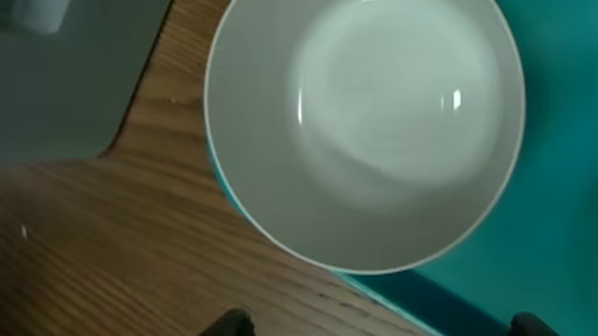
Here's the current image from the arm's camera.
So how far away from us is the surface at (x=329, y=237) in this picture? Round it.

Roughly 22 centimetres from the viewpoint.

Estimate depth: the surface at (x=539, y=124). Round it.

Approximately 21 centimetres.

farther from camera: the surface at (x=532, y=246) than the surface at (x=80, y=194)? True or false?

False.

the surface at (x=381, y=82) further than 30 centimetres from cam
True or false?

False.

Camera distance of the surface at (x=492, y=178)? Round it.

About 19 centimetres.

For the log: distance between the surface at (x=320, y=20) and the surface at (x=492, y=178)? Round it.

Roughly 10 centimetres in a straight line.

